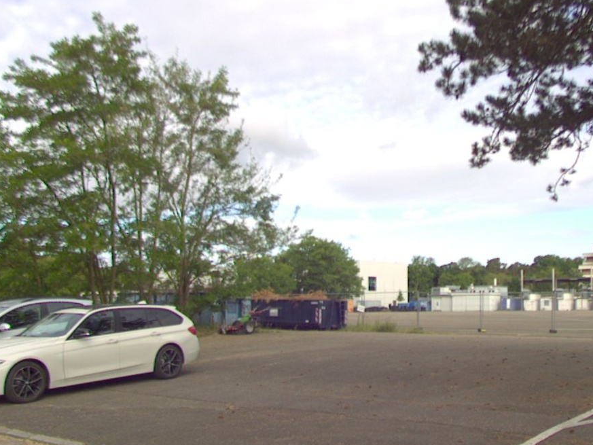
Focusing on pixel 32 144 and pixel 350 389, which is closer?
pixel 350 389

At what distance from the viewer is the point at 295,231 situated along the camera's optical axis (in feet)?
84.3

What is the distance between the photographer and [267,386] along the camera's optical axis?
11563 mm

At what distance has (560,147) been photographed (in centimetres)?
1129

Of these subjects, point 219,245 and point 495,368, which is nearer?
point 495,368

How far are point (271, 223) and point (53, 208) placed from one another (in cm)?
792

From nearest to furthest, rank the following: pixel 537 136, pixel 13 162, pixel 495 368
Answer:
pixel 537 136 < pixel 495 368 < pixel 13 162

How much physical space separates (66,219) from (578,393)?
15928 mm

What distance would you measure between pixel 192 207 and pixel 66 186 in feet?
22.4

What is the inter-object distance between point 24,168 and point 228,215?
274 inches

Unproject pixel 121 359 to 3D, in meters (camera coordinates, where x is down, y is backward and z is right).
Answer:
(2.37, -12.05, -3.07)

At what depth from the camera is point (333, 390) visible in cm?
1083

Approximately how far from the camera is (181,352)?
43.3 feet

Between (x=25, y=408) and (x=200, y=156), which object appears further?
(x=200, y=156)

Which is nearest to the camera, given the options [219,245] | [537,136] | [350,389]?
[350,389]

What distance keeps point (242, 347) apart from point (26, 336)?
878 cm

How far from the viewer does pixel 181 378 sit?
13.1 m

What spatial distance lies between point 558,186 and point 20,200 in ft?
57.1

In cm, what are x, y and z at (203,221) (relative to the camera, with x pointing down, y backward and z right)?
(3, -2557, -342)

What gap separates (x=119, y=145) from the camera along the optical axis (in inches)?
783

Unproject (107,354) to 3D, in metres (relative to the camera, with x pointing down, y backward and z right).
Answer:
(2.25, -11.88, -3.27)

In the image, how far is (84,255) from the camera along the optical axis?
775 inches

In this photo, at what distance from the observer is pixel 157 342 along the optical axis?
1274 cm
